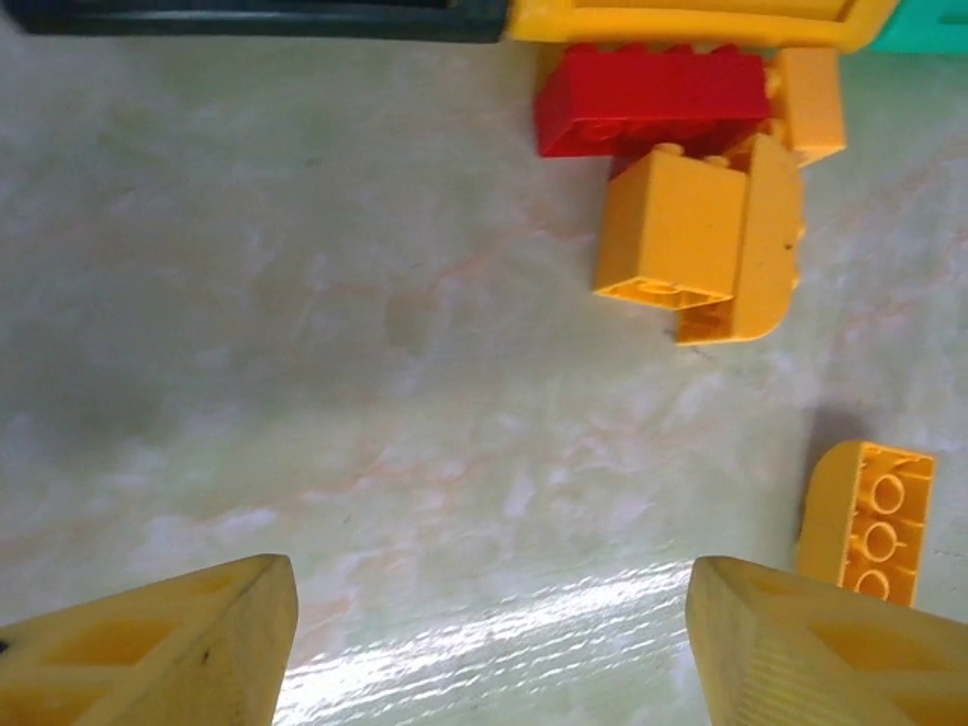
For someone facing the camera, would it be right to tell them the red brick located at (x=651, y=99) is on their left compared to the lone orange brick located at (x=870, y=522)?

no

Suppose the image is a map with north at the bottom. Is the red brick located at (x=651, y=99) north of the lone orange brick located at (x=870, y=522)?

no

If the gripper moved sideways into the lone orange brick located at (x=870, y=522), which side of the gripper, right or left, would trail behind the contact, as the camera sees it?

left

